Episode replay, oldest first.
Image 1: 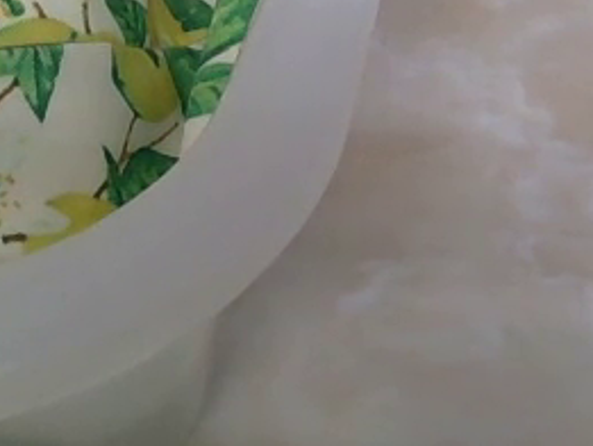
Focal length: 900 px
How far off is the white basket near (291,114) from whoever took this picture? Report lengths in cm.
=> The depth is 10.4 centimetres.
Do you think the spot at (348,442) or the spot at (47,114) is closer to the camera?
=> The nearer one is the spot at (47,114).
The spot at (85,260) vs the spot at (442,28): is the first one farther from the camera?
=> No
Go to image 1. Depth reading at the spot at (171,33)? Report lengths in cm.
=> The spot at (171,33) sits about 18.1 centimetres away.
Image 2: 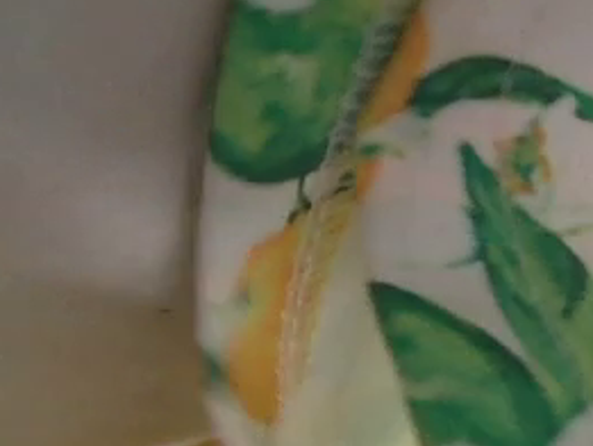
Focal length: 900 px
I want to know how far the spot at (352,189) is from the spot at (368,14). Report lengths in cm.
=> Roughly 1.4 centimetres.
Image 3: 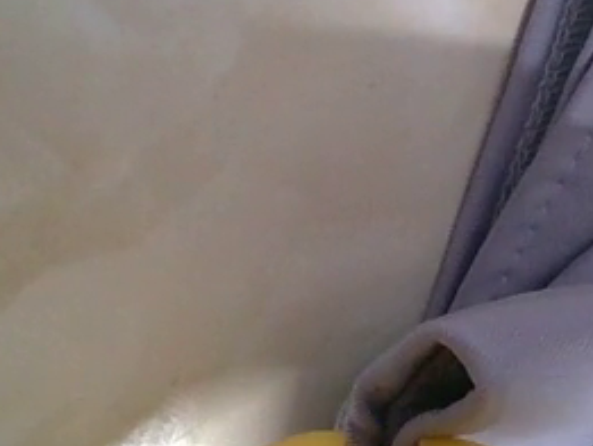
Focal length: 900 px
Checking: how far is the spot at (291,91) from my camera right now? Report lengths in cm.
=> Maybe 9.6 centimetres.
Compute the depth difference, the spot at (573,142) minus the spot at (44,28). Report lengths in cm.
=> About 3.7 centimetres further away.
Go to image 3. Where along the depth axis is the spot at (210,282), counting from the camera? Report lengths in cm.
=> 9.8 centimetres from the camera.
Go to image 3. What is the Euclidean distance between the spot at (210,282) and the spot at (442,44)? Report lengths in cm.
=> Estimated: 3.9 centimetres.
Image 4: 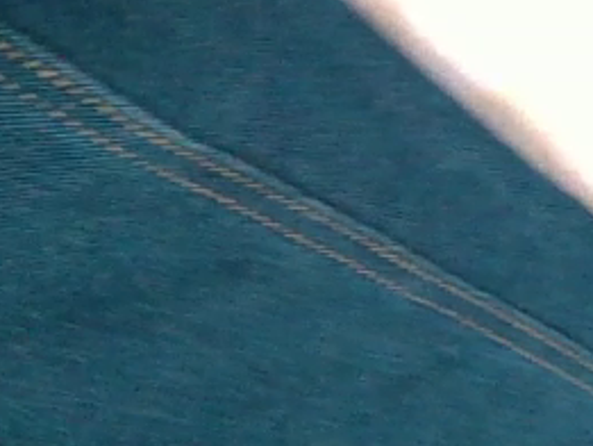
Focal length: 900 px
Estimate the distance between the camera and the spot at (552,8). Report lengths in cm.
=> The camera is 25.2 centimetres from the spot at (552,8).
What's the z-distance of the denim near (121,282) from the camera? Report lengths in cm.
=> Roughly 18.3 centimetres.
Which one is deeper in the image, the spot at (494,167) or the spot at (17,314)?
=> It's the spot at (494,167).
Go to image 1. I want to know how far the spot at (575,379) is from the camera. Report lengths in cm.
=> The camera is 18.1 centimetres from the spot at (575,379).
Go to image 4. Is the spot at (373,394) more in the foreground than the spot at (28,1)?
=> No
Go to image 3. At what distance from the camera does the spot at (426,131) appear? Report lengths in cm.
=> The spot at (426,131) sits about 10.9 centimetres away.
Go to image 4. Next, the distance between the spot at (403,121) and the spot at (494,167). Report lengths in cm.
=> I get 3.2 centimetres.
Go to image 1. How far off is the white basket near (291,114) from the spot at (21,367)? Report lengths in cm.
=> It comes to 4.0 centimetres.
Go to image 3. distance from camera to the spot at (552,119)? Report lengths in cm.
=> I'd estimate 11.6 centimetres.
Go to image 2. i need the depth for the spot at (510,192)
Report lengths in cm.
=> Estimated at 7.1 centimetres.
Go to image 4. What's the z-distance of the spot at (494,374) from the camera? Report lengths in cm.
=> It's about 23.8 centimetres away.
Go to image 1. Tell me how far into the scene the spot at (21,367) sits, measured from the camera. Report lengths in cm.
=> Roughly 9.0 centimetres.
